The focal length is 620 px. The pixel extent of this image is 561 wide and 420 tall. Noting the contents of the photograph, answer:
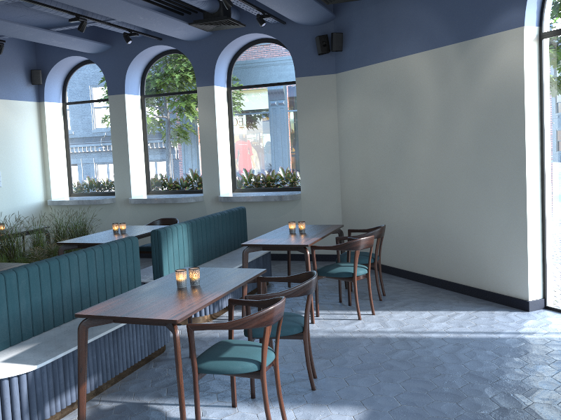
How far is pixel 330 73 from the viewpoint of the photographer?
8.79m

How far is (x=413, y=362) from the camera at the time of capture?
479 centimetres

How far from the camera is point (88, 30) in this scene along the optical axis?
32.8 feet

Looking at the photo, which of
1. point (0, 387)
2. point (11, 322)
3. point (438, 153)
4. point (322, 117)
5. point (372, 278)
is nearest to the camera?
point (0, 387)

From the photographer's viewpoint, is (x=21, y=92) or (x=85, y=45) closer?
(x=85, y=45)

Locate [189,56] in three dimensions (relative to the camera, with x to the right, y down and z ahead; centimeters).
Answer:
(-140, -237, 946)

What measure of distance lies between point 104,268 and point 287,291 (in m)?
1.76

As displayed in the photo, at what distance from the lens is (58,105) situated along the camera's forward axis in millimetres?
10771

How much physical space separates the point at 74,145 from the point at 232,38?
369cm

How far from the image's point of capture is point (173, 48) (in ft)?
32.7

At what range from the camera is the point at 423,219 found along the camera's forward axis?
7335mm

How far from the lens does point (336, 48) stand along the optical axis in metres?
8.47

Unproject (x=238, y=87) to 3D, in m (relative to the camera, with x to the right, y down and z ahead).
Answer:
(-0.66, -1.94, 9.76)

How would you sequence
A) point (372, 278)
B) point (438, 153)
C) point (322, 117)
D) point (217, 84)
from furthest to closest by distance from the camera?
1. point (217, 84)
2. point (322, 117)
3. point (372, 278)
4. point (438, 153)

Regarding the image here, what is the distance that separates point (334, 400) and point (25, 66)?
8.41 meters

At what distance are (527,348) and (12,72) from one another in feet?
28.3

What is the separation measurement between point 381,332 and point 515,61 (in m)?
2.83

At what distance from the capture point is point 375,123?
316 inches

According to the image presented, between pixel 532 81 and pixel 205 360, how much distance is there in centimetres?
416

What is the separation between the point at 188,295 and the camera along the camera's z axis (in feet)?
13.2

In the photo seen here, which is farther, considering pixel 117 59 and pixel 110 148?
pixel 110 148

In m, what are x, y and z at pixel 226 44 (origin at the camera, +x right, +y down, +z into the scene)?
(-0.80, -2.49, 9.25)
